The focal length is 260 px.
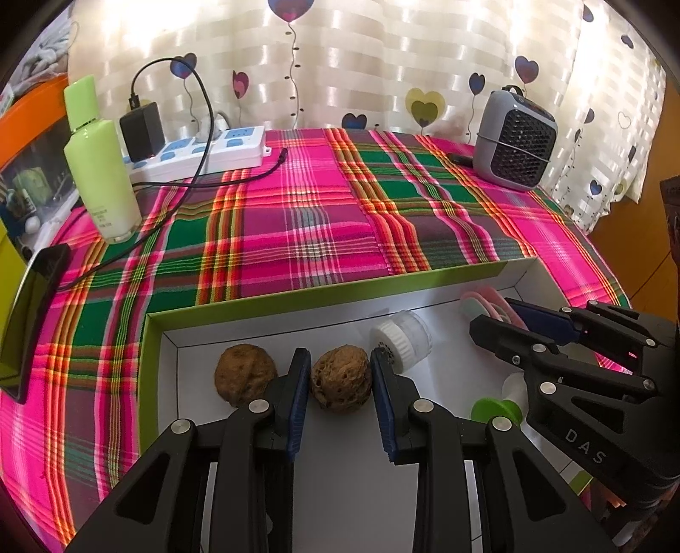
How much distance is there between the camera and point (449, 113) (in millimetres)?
354

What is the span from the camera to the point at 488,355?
13.7 centimetres

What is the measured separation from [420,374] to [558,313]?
88 millimetres

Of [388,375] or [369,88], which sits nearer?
[388,375]

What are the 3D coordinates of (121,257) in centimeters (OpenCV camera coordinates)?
(-18.0, -2.6, 15.9)

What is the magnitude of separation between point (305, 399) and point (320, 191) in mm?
181

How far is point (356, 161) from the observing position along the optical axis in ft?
0.883

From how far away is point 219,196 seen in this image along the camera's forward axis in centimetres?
20.7

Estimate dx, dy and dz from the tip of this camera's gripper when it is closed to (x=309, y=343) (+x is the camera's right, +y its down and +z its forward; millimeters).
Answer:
(-16, -6, 3)

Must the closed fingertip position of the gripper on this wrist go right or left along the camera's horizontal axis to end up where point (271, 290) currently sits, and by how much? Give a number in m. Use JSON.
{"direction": "left", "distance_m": 0.040}

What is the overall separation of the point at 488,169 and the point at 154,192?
393mm

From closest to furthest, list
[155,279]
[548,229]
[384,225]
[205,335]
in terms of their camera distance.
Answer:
[205,335], [155,279], [384,225], [548,229]

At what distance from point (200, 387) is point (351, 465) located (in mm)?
82

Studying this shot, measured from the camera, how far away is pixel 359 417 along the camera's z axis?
11.3 cm

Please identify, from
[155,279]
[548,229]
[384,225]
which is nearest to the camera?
[155,279]

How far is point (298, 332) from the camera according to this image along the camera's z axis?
0.136m

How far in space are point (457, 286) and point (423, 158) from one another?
231 millimetres

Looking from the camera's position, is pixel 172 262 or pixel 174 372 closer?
pixel 174 372

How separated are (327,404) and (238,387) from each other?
0.037 metres

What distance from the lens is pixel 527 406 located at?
0.094 metres

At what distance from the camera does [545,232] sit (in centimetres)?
23.7

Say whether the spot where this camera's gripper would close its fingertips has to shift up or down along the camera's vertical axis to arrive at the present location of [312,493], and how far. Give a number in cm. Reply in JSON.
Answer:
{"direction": "down", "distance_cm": 5.5}

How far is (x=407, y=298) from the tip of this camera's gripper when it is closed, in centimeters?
4.8

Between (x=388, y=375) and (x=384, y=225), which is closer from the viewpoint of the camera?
(x=388, y=375)

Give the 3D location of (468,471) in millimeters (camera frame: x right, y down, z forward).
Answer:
(65, 92, 97)

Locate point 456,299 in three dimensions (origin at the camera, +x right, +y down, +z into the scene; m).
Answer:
(0.075, 0.006, 0.156)

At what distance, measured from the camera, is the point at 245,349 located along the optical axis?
107 mm
